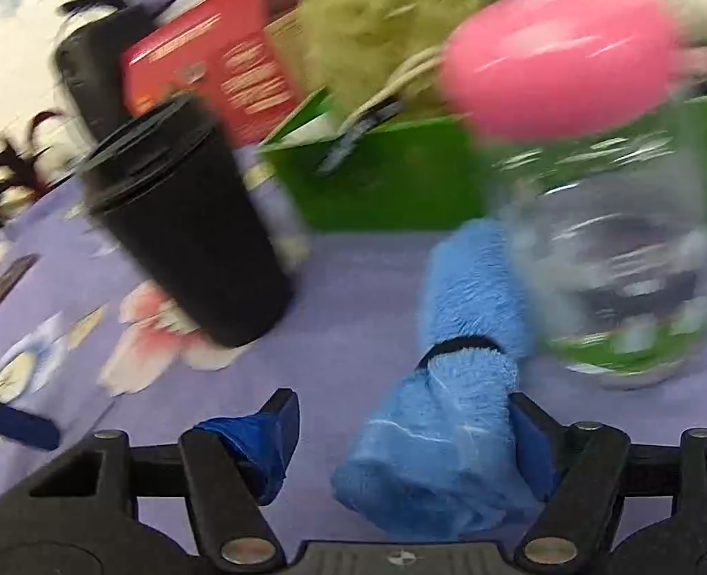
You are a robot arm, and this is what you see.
From where the camera stands, is point (x=311, y=328) or point (x=640, y=218) closer? point (x=640, y=218)
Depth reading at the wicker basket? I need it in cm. No wicker basket in this image.
Between point (x=43, y=393) and point (x=45, y=34), which is at greater depth? point (x=45, y=34)
